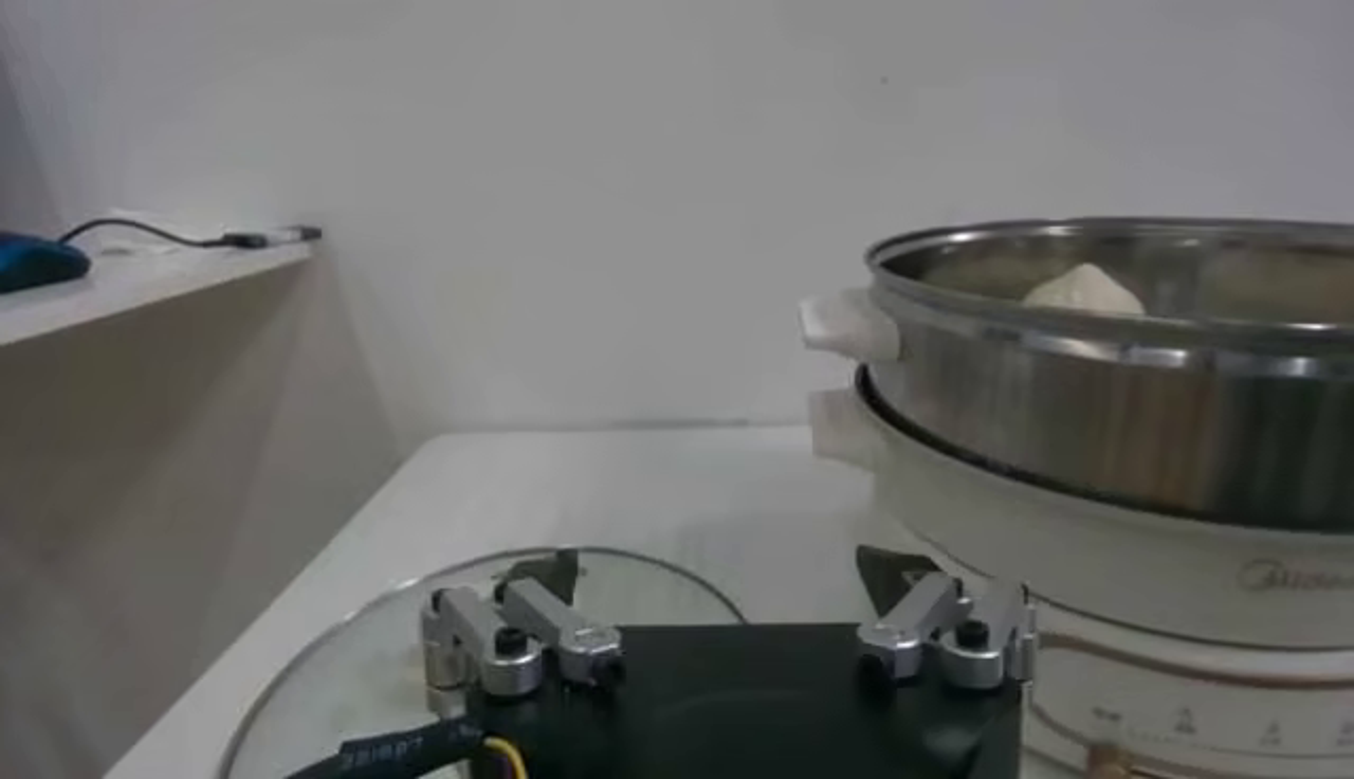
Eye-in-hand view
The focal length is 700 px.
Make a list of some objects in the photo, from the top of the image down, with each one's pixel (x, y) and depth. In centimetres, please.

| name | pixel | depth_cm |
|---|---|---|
| black USB cable | [254, 240] | 63.0 |
| blue computer mouse | [26, 261] | 46.7 |
| stainless steel steamer basket | [1232, 401] | 23.3 |
| white electric steamer pot | [1170, 500] | 25.1 |

